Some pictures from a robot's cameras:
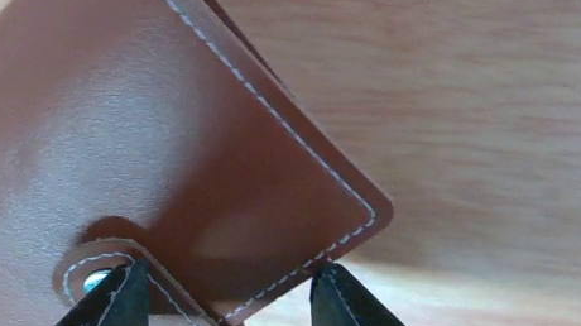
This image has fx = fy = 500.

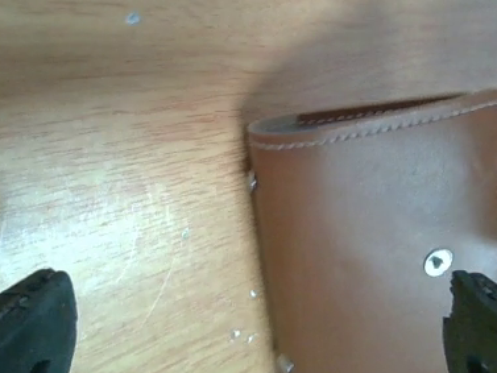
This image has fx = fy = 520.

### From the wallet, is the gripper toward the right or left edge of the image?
left

